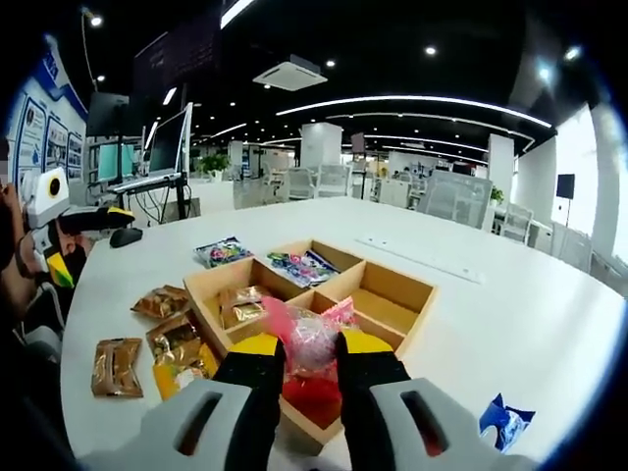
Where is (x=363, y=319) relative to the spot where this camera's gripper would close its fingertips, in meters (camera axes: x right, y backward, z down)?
(0.032, -0.030, 0.011)

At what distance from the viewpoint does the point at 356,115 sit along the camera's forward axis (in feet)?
15.03

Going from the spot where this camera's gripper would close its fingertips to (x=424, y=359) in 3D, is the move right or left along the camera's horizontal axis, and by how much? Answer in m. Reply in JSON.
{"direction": "right", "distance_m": 0.099}

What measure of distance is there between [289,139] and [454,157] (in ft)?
15.54

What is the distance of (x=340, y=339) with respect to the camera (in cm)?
9.7

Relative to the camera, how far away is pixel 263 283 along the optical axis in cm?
24.2

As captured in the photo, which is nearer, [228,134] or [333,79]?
[333,79]

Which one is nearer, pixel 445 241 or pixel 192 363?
pixel 192 363

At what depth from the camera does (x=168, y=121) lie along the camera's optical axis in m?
0.60

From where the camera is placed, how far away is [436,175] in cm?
110.9

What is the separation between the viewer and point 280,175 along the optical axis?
14.240ft

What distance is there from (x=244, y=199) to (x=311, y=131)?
2.41m

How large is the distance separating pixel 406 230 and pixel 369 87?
4.00 metres

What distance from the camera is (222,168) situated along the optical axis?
1.91 meters

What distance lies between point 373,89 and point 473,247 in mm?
4137

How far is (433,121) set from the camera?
4.01 metres

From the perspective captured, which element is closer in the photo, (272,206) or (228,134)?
(272,206)

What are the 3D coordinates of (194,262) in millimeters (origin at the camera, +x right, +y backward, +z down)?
(-203, -317, 41)

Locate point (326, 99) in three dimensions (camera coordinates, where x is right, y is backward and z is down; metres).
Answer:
(0.326, -3.782, -3.067)

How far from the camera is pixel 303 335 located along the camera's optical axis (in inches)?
3.73

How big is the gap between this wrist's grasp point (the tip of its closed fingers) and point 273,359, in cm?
6.0

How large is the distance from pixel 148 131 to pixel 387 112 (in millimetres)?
6406

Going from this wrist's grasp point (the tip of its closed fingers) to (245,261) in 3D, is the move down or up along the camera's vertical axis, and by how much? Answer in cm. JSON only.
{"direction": "up", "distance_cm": 2.8}

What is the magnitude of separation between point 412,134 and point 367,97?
238.2 cm

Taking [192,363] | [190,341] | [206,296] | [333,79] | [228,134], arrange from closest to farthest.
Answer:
[192,363] → [190,341] → [206,296] → [333,79] → [228,134]

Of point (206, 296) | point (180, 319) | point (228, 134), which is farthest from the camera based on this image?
point (228, 134)

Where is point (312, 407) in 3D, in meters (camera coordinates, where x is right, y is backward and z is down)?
(0.001, -0.105, 0.114)
